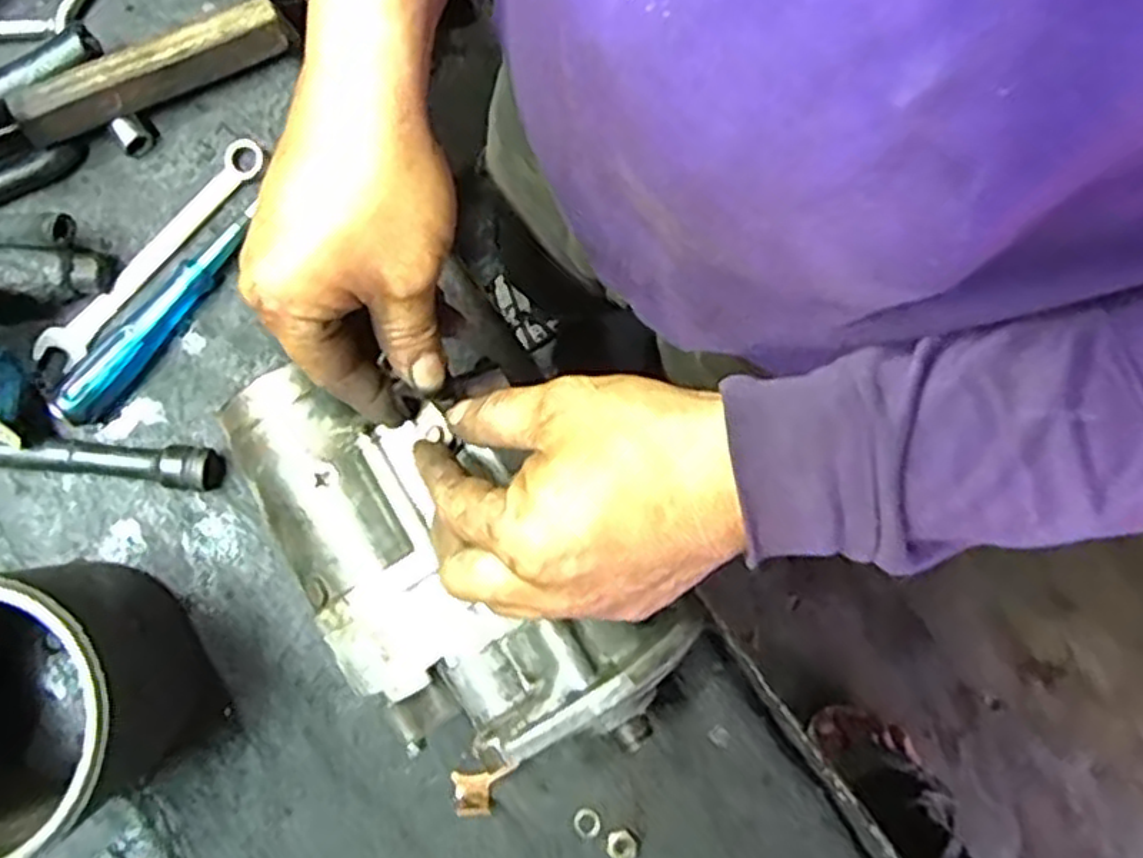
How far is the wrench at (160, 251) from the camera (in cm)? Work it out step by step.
Opposite edges: (40, 367), (260, 146)
Physical size across the view ≈ 17.5 cm
Size in pixels = sqrt((260 - 40)^2 + (367 - 146)^2) = 312 px
Focal length ≈ 860 px
Distance = focal length * physical size / size in pixels = 860 * 17.5 / 312 = 48.2 cm
